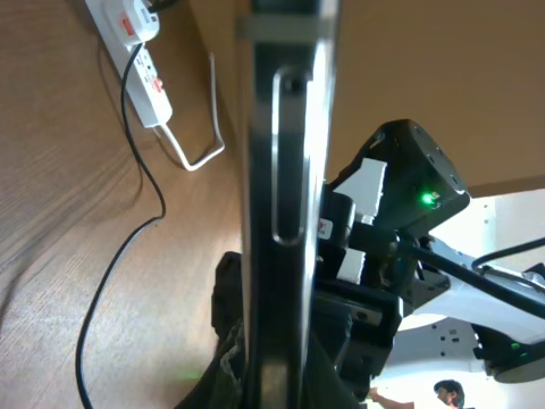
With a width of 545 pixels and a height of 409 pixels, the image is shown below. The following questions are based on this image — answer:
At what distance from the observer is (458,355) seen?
0.422 m

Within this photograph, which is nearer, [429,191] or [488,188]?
[429,191]

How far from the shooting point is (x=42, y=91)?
335 mm

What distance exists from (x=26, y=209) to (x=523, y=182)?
93.6 centimetres

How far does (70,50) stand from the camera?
0.384 meters

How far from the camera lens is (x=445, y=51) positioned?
729mm

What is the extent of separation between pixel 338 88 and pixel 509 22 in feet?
1.118

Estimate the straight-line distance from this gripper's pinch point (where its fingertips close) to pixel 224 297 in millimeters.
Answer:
115

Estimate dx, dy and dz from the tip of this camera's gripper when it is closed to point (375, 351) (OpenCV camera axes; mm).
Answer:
(54, 45, 100)

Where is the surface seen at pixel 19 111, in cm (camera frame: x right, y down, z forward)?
(-21.0, -7.7, 30.8)

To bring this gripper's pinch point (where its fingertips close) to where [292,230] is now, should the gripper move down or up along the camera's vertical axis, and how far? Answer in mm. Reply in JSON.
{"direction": "up", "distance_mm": 30}

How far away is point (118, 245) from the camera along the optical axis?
0.391 metres

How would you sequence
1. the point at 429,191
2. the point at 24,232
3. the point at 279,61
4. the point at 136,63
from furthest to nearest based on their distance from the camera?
1. the point at 136,63
2. the point at 24,232
3. the point at 429,191
4. the point at 279,61

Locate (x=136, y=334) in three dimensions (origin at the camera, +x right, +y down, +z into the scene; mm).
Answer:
(-143, 137, 389)

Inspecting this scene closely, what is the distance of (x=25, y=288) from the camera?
0.278m

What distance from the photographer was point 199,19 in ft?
2.599

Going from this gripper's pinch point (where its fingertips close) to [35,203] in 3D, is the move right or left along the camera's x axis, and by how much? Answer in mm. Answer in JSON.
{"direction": "left", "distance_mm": 194}

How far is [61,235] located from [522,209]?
281.1cm

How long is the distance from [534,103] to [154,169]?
0.765m

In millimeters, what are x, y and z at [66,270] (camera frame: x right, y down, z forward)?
(-177, 57, 318)

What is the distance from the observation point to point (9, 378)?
253 millimetres

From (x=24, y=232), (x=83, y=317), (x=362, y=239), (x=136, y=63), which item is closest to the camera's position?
(x=362, y=239)

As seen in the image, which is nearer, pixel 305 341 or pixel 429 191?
pixel 305 341

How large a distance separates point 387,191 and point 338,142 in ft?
2.138

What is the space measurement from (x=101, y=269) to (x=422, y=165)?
305 mm

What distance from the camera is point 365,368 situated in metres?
0.198

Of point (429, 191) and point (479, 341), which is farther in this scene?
point (479, 341)
